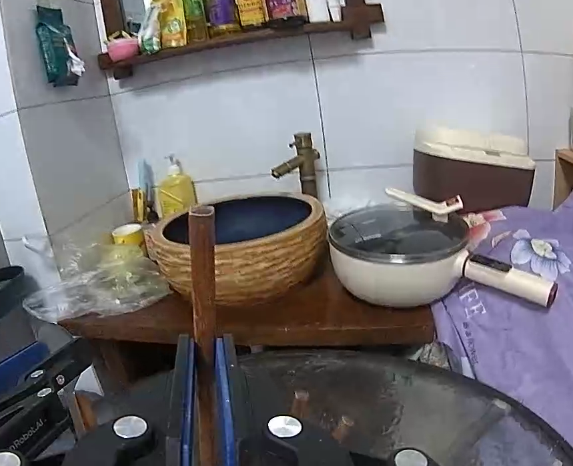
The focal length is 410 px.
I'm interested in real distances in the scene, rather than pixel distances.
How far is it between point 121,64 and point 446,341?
100.9 cm

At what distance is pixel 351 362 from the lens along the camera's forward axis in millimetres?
629

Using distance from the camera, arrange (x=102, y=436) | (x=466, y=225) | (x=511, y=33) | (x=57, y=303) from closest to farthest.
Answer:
(x=102, y=436), (x=466, y=225), (x=57, y=303), (x=511, y=33)

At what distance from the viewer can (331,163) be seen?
109.6 centimetres

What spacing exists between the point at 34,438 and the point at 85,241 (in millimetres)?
834

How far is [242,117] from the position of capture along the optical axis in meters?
1.078

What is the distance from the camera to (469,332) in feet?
2.196

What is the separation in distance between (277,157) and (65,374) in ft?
3.194

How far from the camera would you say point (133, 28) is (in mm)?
1024

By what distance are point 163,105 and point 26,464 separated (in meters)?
1.145

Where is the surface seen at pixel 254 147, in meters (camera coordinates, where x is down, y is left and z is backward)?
(-0.231, 0.083, -1.103)

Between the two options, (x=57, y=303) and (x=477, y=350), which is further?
(x=57, y=303)

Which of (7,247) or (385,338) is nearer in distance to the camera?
(385,338)

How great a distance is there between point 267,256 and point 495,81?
0.790 metres

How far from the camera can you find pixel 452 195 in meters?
0.837

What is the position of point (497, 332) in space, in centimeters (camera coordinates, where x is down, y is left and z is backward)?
(16.8, -37.9, -64.1)

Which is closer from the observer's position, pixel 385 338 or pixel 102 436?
pixel 102 436

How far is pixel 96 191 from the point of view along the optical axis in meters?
1.007

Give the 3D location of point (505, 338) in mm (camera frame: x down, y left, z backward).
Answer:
(175, -390, -626)

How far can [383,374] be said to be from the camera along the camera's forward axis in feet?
1.941

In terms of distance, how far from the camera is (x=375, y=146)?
106.5cm

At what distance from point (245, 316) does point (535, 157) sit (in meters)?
0.916

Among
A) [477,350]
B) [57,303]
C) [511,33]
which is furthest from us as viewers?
[511,33]
